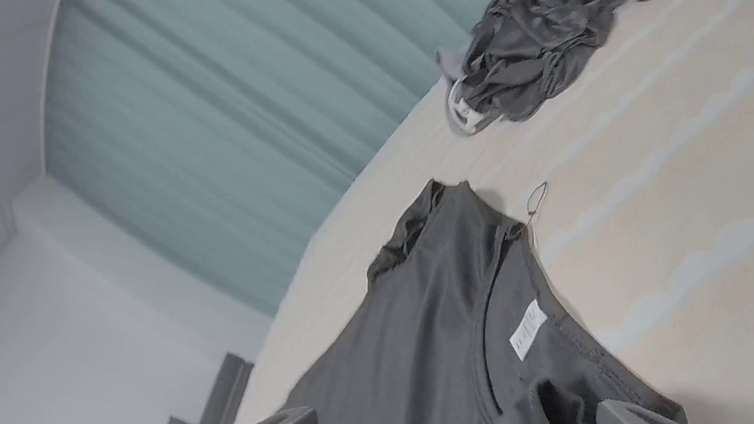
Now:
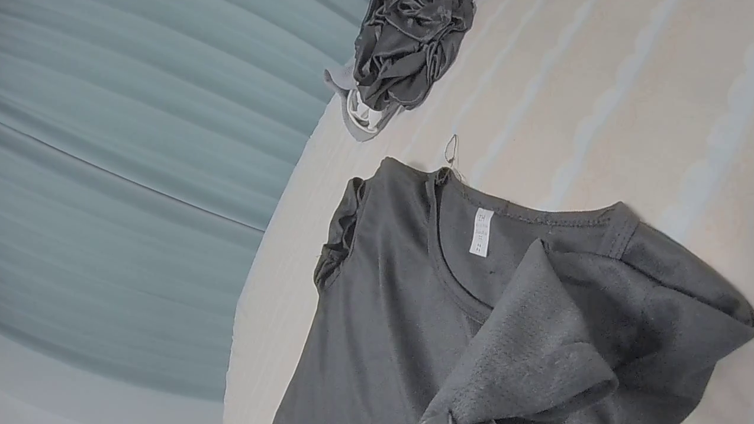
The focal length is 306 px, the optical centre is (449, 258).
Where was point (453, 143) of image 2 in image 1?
[540, 191]
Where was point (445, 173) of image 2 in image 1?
[518, 229]
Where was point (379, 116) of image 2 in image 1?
[479, 117]
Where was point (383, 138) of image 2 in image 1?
[477, 143]
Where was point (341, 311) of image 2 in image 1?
[380, 317]
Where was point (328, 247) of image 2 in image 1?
[387, 248]
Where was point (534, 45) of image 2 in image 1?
[671, 101]
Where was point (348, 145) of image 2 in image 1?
[443, 134]
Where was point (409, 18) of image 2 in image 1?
[537, 17]
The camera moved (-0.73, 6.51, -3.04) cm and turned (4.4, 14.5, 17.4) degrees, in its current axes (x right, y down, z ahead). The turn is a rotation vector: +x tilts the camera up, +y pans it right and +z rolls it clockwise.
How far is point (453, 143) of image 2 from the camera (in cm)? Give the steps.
Match in image 1: (540, 191)
Lens distortion: small
Corrected for the turn = (540, 191) rotated by (-4.4, -14.5, -17.4) degrees = (441, 205)
Shift in y = 205 - 143 = 62 px
Pixels from centre = 205 - 258 = -53 px
Depth = (focal length · move down - pixels from centre · move ahead) / shift = (306 · 6.51 - (-53) · (-3.04)) / 62 = (1992.06 - 161.12) / 62 = 1830.94 / 62 = 29.5 cm
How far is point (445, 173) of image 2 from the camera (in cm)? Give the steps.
Match in image 1: (518, 229)
Lens distortion: small
Corrected for the turn = (518, 229) rotated by (-4.4, -14.5, -17.4) degrees = (432, 245)
Shift in y = 245 - 173 = 72 px
Pixels from centre = 245 - 258 = -13 px
Depth = (focal length · move down - pixels from centre · move ahead) / shift = (306 · 6.51 - (-13) · (-3.04)) / 72 = (1992.06 - 39.52) / 72 = 1952.54 / 72 = 27.1 cm
